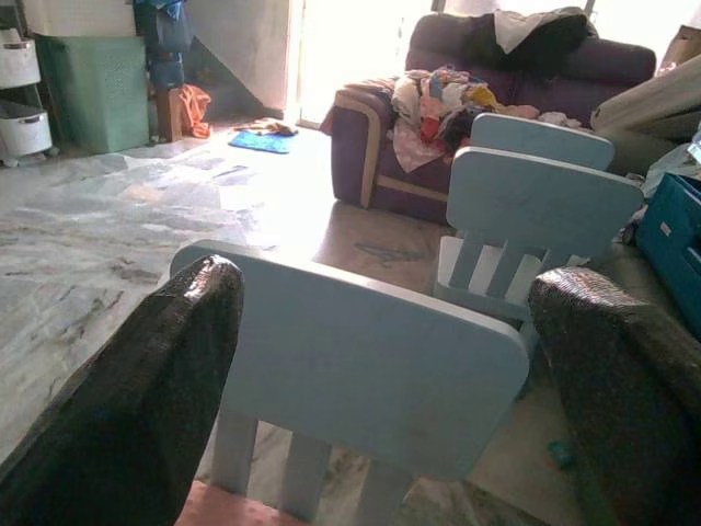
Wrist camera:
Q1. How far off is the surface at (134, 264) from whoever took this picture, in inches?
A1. 56.1 inches

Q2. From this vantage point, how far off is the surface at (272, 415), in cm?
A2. 47.1 centimetres

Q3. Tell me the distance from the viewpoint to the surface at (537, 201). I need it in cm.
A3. 89.3 centimetres

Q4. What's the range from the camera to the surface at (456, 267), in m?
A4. 1.028 metres

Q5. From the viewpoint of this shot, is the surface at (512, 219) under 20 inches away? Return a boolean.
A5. false

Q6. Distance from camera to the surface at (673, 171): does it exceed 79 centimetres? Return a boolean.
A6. true

